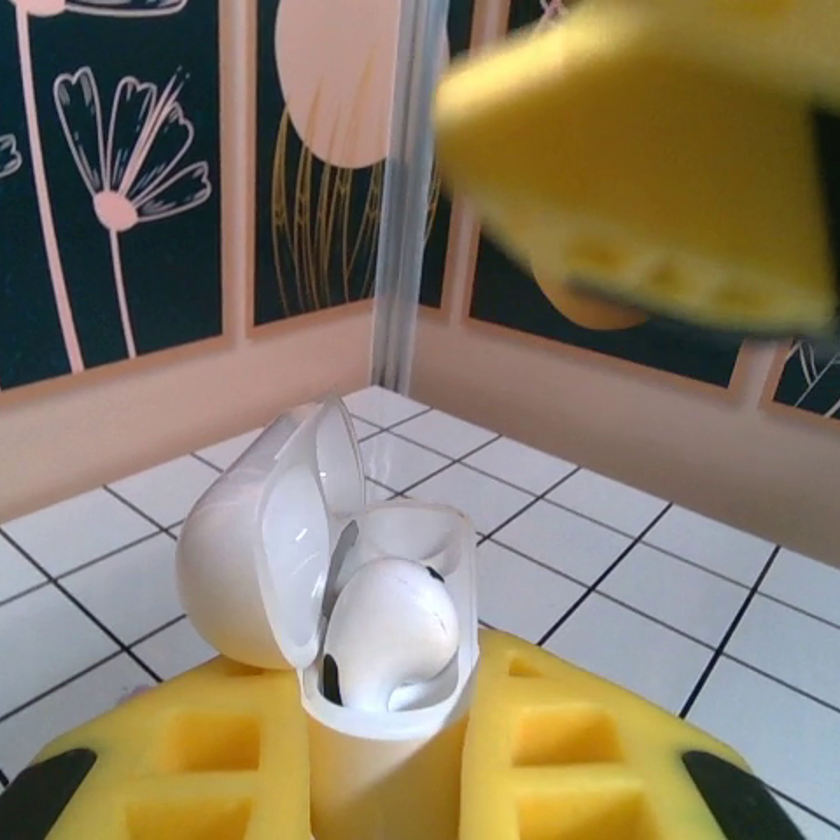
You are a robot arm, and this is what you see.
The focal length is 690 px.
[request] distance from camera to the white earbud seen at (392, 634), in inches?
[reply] About 3.0 inches.
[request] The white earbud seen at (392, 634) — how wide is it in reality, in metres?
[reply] About 0.016 metres.
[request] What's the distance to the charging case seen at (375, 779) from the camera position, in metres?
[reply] About 0.071 metres.
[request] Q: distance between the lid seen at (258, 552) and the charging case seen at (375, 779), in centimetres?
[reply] About 2.7 centimetres.
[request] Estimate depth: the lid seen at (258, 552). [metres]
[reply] About 0.070 metres.
